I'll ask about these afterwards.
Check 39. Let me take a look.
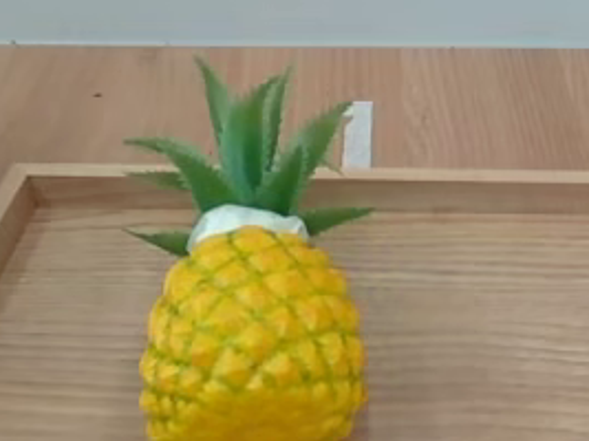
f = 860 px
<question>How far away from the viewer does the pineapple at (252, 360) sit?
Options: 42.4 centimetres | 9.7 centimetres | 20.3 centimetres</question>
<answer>20.3 centimetres</answer>
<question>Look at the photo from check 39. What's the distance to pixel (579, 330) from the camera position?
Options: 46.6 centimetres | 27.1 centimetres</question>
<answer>27.1 centimetres</answer>
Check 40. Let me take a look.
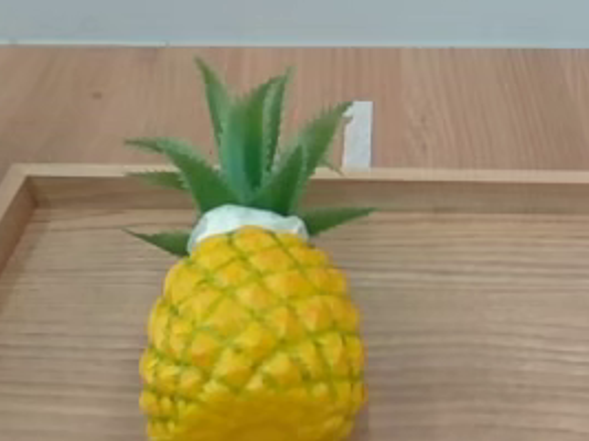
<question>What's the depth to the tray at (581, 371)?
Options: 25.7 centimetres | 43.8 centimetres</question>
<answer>25.7 centimetres</answer>
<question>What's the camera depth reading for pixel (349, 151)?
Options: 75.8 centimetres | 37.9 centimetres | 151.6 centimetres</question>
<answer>37.9 centimetres</answer>
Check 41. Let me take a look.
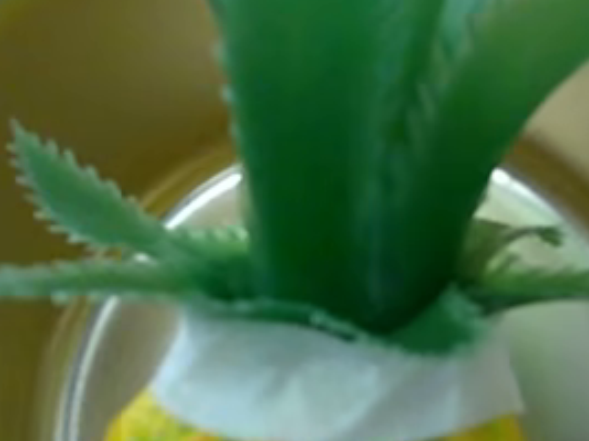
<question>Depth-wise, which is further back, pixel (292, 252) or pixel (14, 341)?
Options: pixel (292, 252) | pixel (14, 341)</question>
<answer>pixel (14, 341)</answer>
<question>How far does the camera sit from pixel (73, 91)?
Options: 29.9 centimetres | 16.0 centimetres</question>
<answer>16.0 centimetres</answer>
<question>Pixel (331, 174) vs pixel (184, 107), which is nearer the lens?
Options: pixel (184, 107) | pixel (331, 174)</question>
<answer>pixel (331, 174)</answer>
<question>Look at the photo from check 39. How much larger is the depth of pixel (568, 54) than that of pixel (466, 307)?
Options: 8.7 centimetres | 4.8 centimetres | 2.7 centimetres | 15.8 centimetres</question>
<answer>15.8 centimetres</answer>
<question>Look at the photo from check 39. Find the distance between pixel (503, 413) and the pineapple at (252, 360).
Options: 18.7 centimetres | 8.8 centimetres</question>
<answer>8.8 centimetres</answer>
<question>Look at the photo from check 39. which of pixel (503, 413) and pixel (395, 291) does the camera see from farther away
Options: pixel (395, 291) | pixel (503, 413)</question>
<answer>pixel (395, 291)</answer>
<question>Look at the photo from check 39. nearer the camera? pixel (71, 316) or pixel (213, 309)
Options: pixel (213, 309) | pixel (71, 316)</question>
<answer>pixel (213, 309)</answer>
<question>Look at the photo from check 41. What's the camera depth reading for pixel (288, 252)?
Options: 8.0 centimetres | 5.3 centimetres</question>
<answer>8.0 centimetres</answer>
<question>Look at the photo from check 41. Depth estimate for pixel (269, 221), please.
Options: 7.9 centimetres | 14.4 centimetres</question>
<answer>7.9 centimetres</answer>
